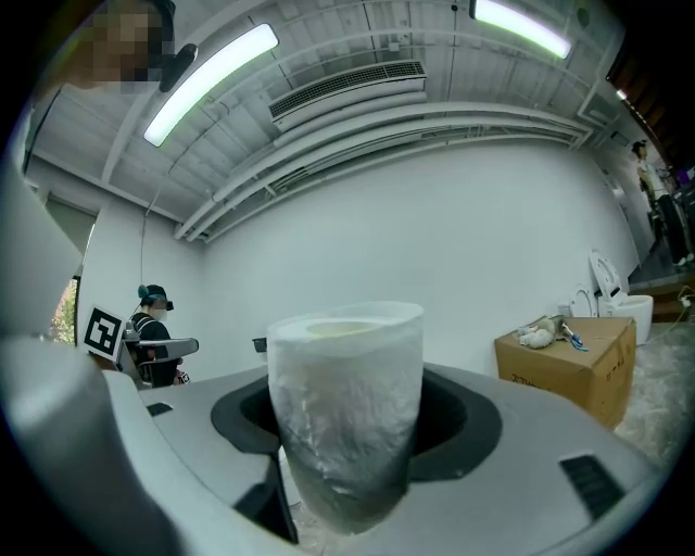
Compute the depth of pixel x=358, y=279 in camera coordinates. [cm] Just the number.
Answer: 137.1
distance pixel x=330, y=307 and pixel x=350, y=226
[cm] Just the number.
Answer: 75.8
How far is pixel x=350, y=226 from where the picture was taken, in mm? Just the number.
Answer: 1471
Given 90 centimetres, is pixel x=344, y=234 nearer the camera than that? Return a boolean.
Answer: false
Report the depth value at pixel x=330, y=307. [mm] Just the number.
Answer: 1397
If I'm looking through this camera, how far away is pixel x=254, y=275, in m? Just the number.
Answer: 1.679
